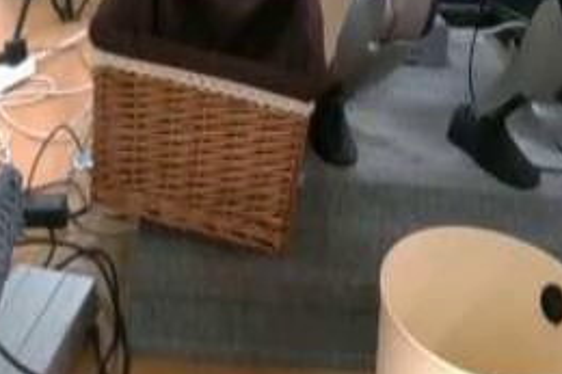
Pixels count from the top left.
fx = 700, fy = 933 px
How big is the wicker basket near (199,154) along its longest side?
~11.6 inches
